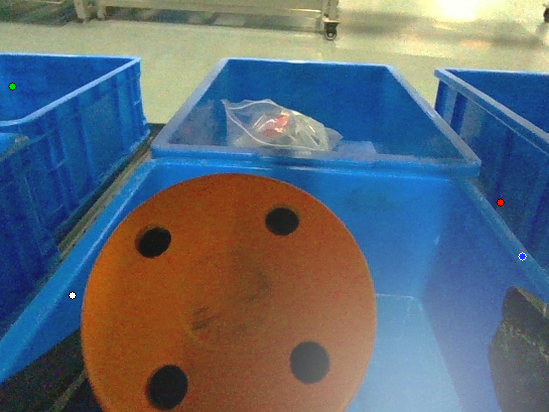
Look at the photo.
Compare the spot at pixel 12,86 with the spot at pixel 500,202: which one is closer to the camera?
The spot at pixel 500,202.
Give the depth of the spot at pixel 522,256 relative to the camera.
301 millimeters.
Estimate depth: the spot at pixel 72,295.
255 millimeters.
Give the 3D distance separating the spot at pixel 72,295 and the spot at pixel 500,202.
570 millimeters.
